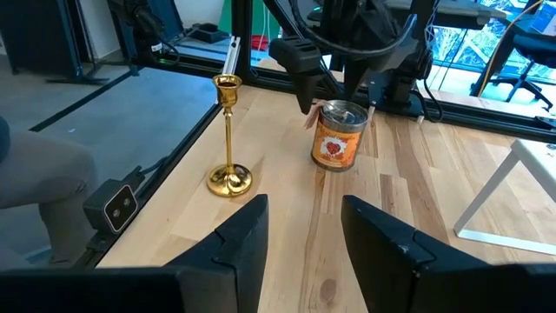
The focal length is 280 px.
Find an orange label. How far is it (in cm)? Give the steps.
Pixel: (334, 146)
Endpoints: (315, 140), (355, 153)
Apparent span = √((355 − 315)² + (153 − 140)²) = 42 px
True span ≈ 6.6 cm
Depth = focal length × true span ÷ apparent span = 280 × 6.6 ÷ 42 = 44.0 cm
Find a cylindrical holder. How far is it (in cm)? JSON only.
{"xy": [230, 177], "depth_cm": 40.7}
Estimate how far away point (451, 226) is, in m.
0.40
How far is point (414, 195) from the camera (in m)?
0.44
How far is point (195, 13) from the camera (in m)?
3.19
